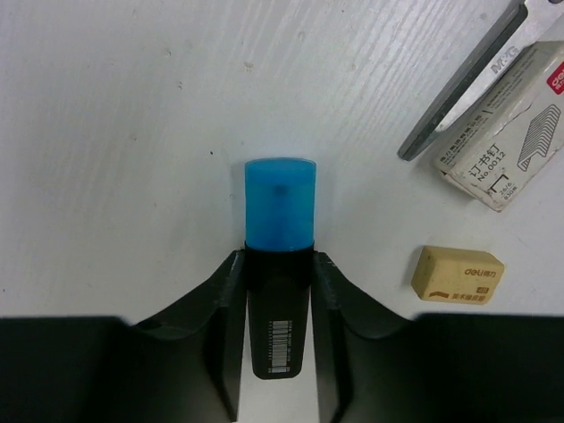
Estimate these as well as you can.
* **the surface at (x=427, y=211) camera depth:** 149mm
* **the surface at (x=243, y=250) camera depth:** 142mm
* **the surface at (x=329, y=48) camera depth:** 121mm
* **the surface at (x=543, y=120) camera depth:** 121mm
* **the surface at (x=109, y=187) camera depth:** 134mm
